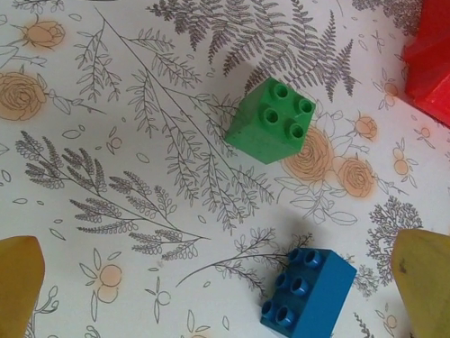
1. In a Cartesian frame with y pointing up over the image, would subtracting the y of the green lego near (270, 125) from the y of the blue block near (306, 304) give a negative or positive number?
Negative
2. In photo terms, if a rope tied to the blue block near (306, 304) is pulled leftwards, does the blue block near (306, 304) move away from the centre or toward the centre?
Toward the centre
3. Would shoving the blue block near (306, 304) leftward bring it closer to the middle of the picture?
Yes
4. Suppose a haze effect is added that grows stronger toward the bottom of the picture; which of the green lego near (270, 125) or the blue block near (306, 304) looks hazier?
The blue block
